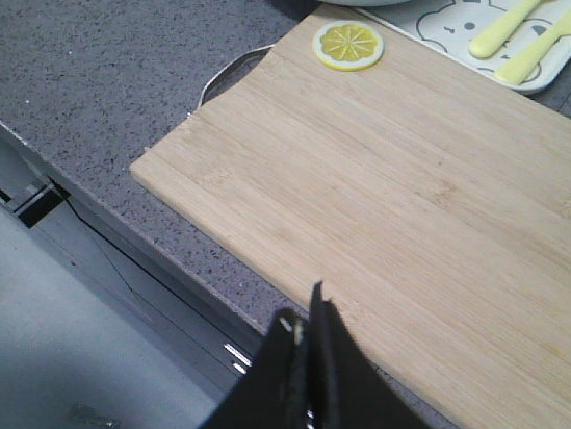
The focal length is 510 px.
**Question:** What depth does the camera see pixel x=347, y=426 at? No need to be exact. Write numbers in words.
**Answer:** seven centimetres

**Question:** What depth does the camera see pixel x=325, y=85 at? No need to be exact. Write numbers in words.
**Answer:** forty centimetres

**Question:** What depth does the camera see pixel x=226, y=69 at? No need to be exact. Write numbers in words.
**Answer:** forty-three centimetres

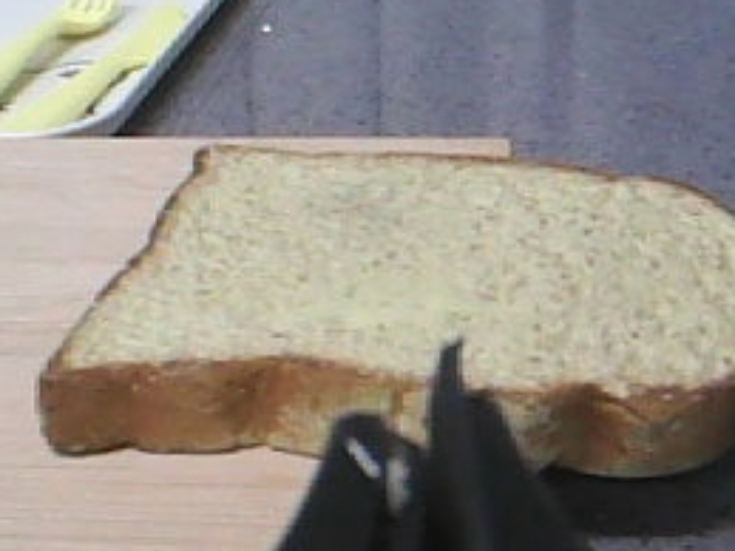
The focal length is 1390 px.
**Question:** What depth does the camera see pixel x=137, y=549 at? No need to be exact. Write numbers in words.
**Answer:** twenty-five centimetres

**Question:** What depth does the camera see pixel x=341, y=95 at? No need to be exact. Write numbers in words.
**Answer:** fifty-one centimetres

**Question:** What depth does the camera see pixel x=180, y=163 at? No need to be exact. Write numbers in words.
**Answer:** forty-one centimetres

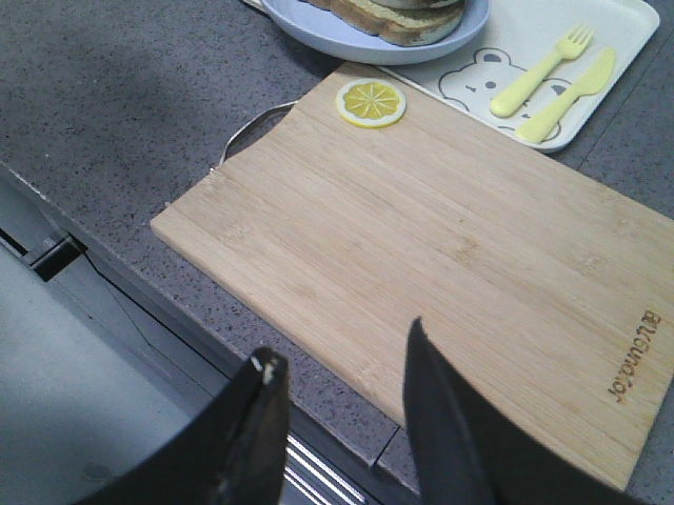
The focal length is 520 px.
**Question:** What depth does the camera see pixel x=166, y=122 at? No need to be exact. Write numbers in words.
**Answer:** forty-four centimetres

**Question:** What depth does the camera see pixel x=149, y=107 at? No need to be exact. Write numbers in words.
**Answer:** forty-five centimetres

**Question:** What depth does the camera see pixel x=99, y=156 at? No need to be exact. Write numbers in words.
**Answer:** forty-two centimetres

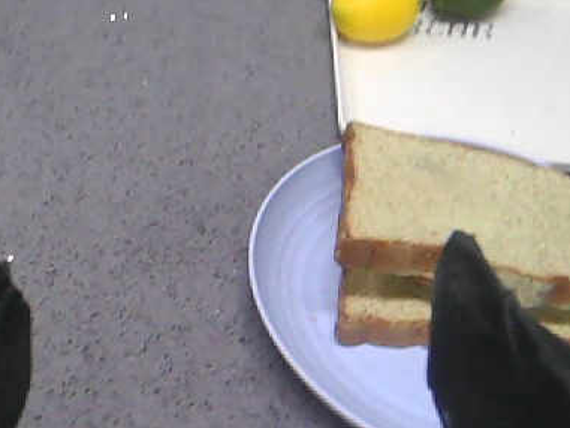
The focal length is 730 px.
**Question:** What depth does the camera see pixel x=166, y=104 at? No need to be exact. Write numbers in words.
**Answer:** fifty-two centimetres

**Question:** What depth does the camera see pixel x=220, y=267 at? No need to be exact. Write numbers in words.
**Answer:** forty-one centimetres

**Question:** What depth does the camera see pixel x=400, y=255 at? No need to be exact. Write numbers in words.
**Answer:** thirty-five centimetres

